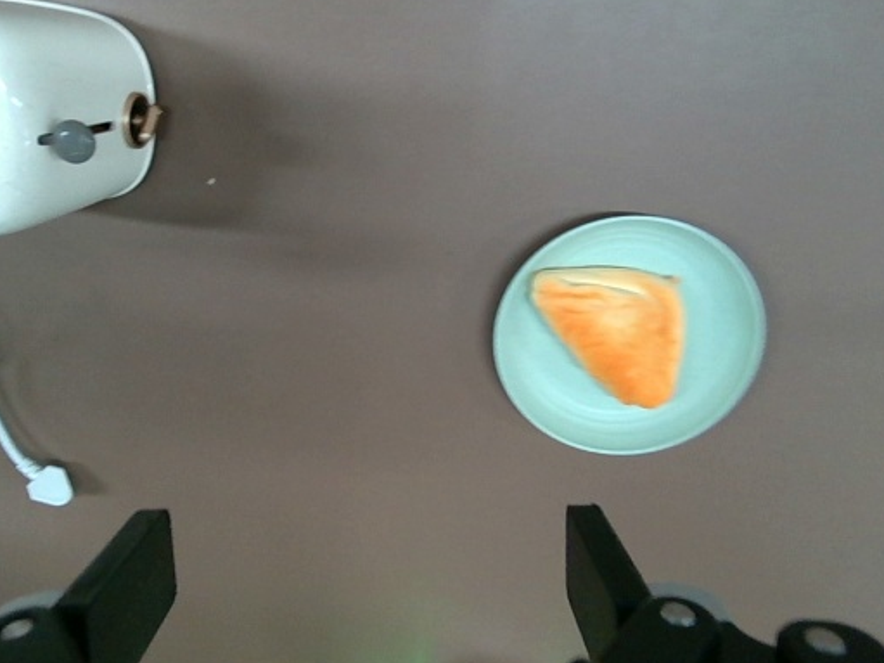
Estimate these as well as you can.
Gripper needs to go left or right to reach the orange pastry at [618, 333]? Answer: Right
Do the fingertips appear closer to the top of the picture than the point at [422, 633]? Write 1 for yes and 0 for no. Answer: 1
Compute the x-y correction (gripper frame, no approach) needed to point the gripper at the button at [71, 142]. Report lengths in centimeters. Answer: 18.6 centimeters left; 9.8 centimeters up
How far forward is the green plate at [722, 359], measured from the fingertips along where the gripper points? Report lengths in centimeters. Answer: 36.1 centimeters
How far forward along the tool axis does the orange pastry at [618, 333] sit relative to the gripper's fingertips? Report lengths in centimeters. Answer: 32.8 centimeters
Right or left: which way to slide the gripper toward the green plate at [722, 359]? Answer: Right
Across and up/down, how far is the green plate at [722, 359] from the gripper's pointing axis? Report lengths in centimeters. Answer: 24.6 centimeters right; 6.1 centimeters down
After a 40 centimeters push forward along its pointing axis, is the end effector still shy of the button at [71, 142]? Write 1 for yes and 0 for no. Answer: 0
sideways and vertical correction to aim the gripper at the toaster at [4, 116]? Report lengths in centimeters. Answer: 21.3 centimeters left; 11.1 centimeters up
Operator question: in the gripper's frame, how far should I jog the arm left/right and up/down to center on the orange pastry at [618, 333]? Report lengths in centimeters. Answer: 15.3 centimeters right; 3.2 centimeters down
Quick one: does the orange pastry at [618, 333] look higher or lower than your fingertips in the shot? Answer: Higher
